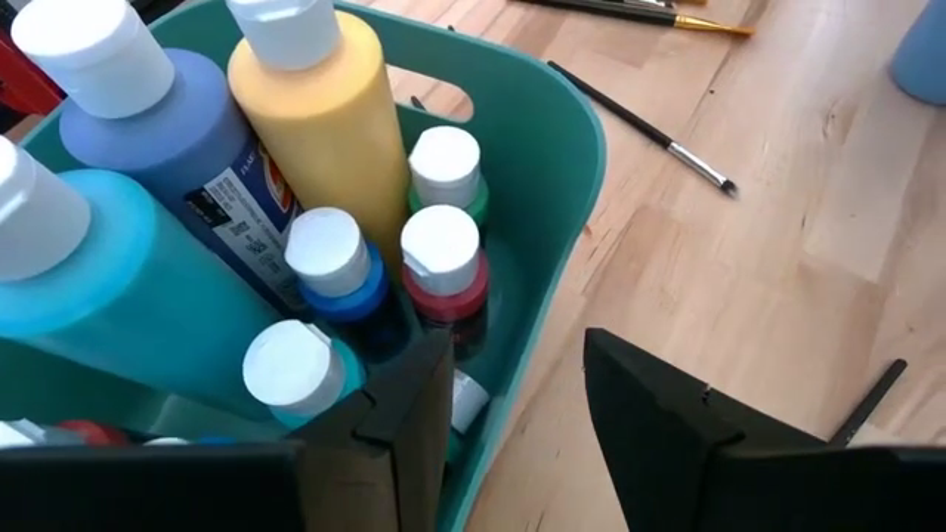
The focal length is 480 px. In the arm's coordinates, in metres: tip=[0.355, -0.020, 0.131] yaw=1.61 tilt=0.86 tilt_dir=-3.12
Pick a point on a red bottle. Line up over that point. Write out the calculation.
Red bottle: pixel (445, 274)
Where the gripper would land: (503, 414)
Gap right in the picture ≈ -0.019 m
Gap up in the picture ≈ 0.040 m
Picture right, in the arm's axes = (cos(yaw), sin(yaw)) = (cos(1.61), sin(1.61)) = (-0.039, 0.999)
Picture up, in the arm's axes = (-sin(yaw), cos(yaw)) = (-0.999, -0.039)
Move = gap right × picture right + gap up × picture up = -0.019 × (-0.039, 0.999) + 0.040 × (-0.999, -0.039) = (-0.039, -0.021) m
Target = tip + move = (0.355, -0.020) + (-0.039, -0.021) = (0.316, -0.041) m
Distance to move = √((-0.039)² + (-0.021)²) = 0.044 m
Lined up before moving (within 0.02 m)? 0.044 ≥ 0.02, so no
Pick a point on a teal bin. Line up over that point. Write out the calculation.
Teal bin: pixel (534, 124)
Where the gripper would land: (503, 414)
Gap right in the picture ≈ 0.013 m
Gap up in the picture ≈ 0.106 m
Picture right, in the arm's axes = (cos(yaw), sin(yaw)) = (cos(1.61), sin(1.61)) = (-0.039, 0.999)
Picture up, in the arm's axes = (-sin(yaw), cos(yaw)) = (-0.999, -0.039)
Move = gap right × picture right + gap up × picture up = 0.013 × (-0.039, 0.999) + 0.106 × (-0.999, -0.039) = (-0.106, 0.009) m
Target = tip + move = (0.355, -0.020) + (-0.106, 0.009) = (0.249, -0.011) m
Distance to move = √((-0.106)² + 0.009²) = 0.106 m
Lined up before moving (within 0.02 m)? 0.106 ≥ 0.02, so no
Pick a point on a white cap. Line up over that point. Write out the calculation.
White cap: pixel (86, 42)
Where the gripper would land: (503, 414)
Gap right in the picture ≈ -0.106 m
Gap up in the picture ≈ 0.067 m
Picture right, in the arm's axes = (cos(yaw), sin(yaw)) = (cos(1.61), sin(1.61)) = (-0.039, 0.999)
Picture up, in the arm's axes = (-sin(yaw), cos(yaw)) = (-0.999, -0.039)
Move = gap right × picture right + gap up × picture up = -0.106 × (-0.039, 0.999) + 0.067 × (-0.999, -0.039) = (-0.063, -0.109) m
Target = tip + move = (0.355, -0.020) + (-0.063, -0.109) = (0.292, -0.129) m
Distance to move = √((-0.063)² + (-0.109)²) = 0.126 m
Lined up before moving (within 0.02 m)? 0.126 ≥ 0.02, so no
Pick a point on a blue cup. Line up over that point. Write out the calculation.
Blue cup: pixel (918, 68)
Where the gripper would land: (503, 414)
Gap right in the picture ≈ 0.278 m
Gap up in the picture ≈ 0.229 m
Picture right, in the arm's axes = (cos(yaw), sin(yaw)) = (cos(1.61), sin(1.61)) = (-0.039, 0.999)
Picture up, in the arm's axes = (-sin(yaw), cos(yaw)) = (-0.999, -0.039)
Move = gap right × picture right + gap up × picture up = 0.278 × (-0.039, 0.999) + 0.229 × (-0.999, -0.039) = (-0.240, 0.269) m
Target = tip + move = (0.355, -0.020) + (-0.240, 0.269) = (0.115, 0.249) m
Distance to move = √((-0.240)² + 0.269²) = 0.361 m
Lined up before moving (within 0.02 m)? 0.361 ≥ 0.02, so no
